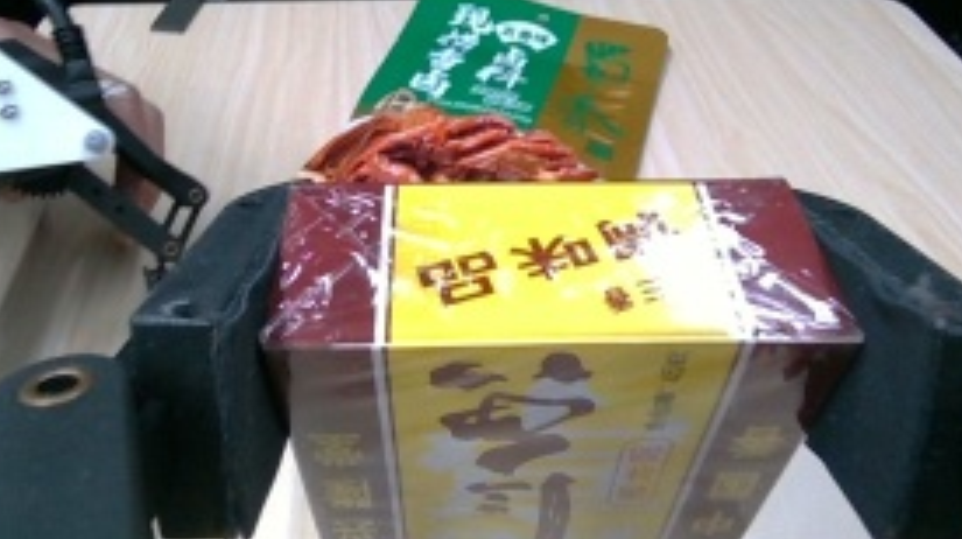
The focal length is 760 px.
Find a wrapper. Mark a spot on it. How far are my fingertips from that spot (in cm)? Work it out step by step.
Where the fingertips would meet: at (521, 223), depth ~ 11.2 cm
Wrapper: at (561, 348), depth ~ 7.5 cm
Ahead = object depth - fingertip depth = 7.5 - 11.2 = -3.7 cm
Right of the fingertips ~ 0.1 cm
Down from the fingertips ~ 1.0 cm
Distance = sqrt(ahead**2 + right**2 + down**2) = sqrt((-3.7)**2 + 0.1**2 + 1.0**2) = 3.8 cm
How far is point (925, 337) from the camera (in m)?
0.068
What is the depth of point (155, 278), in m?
0.286
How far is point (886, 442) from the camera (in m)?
0.074
